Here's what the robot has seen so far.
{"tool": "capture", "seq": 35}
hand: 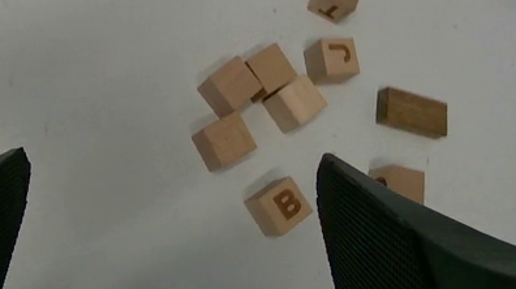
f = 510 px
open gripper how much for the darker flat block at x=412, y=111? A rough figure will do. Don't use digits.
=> thirty-three millimetres
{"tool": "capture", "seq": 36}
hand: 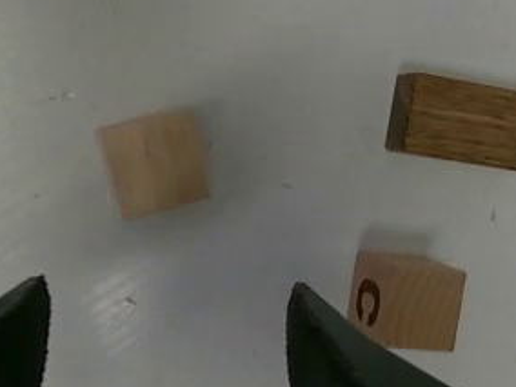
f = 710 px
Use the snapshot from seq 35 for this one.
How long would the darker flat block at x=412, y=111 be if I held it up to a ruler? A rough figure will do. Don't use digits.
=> sixty-three millimetres
